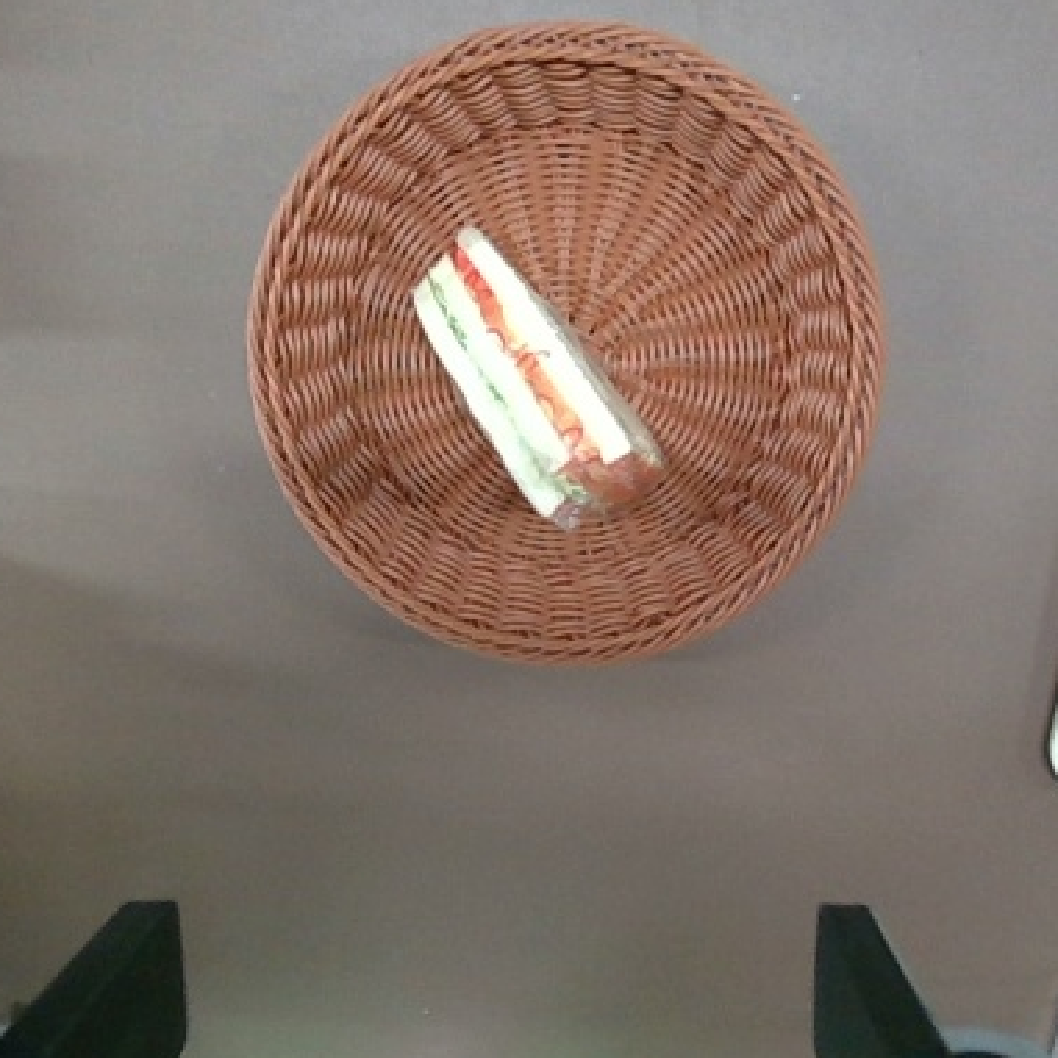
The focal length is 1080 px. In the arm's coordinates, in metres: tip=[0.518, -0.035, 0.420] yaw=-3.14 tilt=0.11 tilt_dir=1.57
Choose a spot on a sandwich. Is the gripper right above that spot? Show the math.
Sandwich: pixel (534, 387)
Spot straight below the gripper: (553, 514)
Error right in the picture ≈ -0.008 m
Error up in the picture ≈ 0.048 m
Picture right, in the arm's axes = (cos(yaw), sin(yaw)) = (cos(-3.14), sin(-3.14)) = (-1.000, -0.002)
Picture up, in the arm's axes = (-sin(yaw), cos(yaw)) = (0.002, -1.000)
Move = error right × picture right + error up × picture up = -0.008 × (-1.000, -0.002) + 0.048 × (0.002, -1.000) = (0.008, -0.048) m
New position = tip + move = (0.518, -0.035) + (0.008, -0.048) = (0.526, -0.083) m
Distance to move = √(0.008² + (-0.048)²) = 0.049 m
Lined up (within 0.02 m)? 0.049 ≥ 0.02, so no
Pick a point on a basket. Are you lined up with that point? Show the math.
Basket: pixel (762, 492)
Spot straight below the gripper: (553, 514)
Error right in the picture ≈ 0.103 m
Error up in the picture ≈ -0.013 m, ignoring height (the point only appears above the landing spot because of the viewpoint)
Picture right, in the arm's axes = (cos(yaw), sin(yaw)) = (cos(-3.14), sin(-3.14)) = (-1.000, -0.002)
Picture up, in the arm's axes = (-sin(yaw), cos(yaw)) = (0.002, -1.000)
Move = error right × picture right + error up × picture up = 0.103 × (-1.000, -0.002) + (-0.013) × (0.002, -1.000) = (-0.103, 0.013) m
New position = tip + move = (0.518, -0.035) + (-0.103, 0.013) = (0.415, -0.022) m
Distance to move = √((-0.103)² + 0.013²) = 0.104 m
Lined up (within 0.02 m)? 0.104 ≥ 0.02, so no
